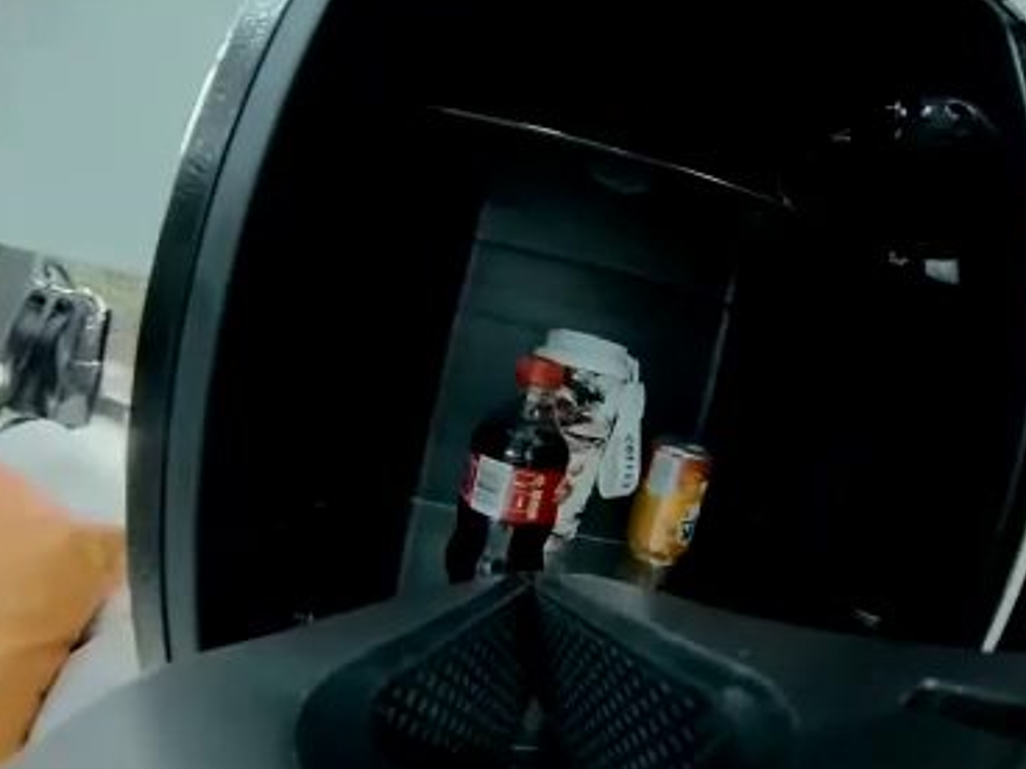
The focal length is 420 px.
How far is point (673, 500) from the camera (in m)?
0.36
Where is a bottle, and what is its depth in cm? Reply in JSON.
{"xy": [506, 508], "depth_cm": 22.5}
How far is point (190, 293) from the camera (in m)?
0.10
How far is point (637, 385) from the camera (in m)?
0.36
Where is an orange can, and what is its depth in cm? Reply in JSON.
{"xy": [667, 505], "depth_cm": 35.9}
